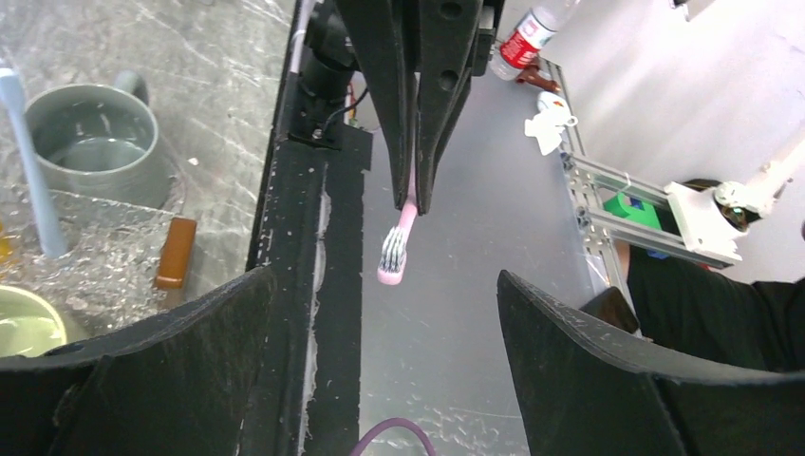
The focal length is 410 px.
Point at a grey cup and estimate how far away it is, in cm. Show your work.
Pixel: (93, 127)
Edges: (82, 85), (111, 199)
Size in pixels = sqrt((111 - 82)^2 + (199 - 85)^2) = 118 px
Actual size ≈ 9.9 cm
Distance from the camera = focal length * actual size / size in pixels = 410 * 9.9 / 118 = 34.4 cm
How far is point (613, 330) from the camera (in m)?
0.09
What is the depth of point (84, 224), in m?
0.33
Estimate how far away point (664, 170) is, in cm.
159.8
